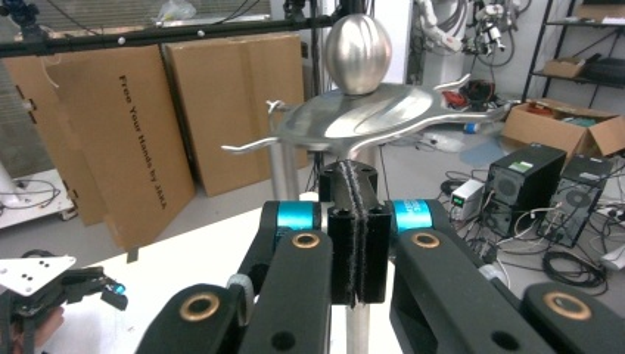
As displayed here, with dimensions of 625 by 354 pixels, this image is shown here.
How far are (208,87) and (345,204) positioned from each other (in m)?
1.799

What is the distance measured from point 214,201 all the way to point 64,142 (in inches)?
31.20

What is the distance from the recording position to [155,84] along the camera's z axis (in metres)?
1.599

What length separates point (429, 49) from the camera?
2651mm

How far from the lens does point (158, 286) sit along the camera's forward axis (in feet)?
1.879

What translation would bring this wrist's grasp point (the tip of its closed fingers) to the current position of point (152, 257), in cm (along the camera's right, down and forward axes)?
(-33.6, 16.0, 53.8)

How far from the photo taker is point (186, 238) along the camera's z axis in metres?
0.698

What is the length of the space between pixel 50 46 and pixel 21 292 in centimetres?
87.1

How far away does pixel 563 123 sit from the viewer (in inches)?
78.92

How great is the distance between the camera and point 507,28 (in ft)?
8.265

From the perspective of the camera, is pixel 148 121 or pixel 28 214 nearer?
pixel 148 121

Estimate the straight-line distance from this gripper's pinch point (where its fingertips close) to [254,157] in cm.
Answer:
197.6

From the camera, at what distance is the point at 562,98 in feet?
8.367

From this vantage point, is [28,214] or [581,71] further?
[581,71]

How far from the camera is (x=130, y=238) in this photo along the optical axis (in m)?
1.476

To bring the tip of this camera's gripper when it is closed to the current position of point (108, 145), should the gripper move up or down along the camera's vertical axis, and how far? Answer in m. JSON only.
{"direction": "up", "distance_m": 0.135}

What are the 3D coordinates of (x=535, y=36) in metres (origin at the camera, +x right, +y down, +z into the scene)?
(1.778, -1.116, 2.536)

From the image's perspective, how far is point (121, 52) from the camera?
4.476 feet

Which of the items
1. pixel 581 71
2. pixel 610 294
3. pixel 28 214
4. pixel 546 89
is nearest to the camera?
pixel 610 294

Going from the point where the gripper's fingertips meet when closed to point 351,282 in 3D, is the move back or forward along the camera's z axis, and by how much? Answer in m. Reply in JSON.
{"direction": "back", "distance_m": 0.027}

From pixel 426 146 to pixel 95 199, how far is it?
2.214 metres

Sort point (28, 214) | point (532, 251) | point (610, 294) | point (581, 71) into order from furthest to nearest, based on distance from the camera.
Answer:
1. point (581, 71)
2. point (28, 214)
3. point (532, 251)
4. point (610, 294)

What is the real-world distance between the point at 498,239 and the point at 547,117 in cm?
111.8

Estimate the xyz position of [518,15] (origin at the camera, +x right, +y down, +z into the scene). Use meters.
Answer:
(1.666, -1.303, 2.581)

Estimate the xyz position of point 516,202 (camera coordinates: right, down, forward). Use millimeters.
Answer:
(920, 122, 1439)

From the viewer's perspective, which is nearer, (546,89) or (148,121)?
(148,121)

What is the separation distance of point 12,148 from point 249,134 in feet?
6.311
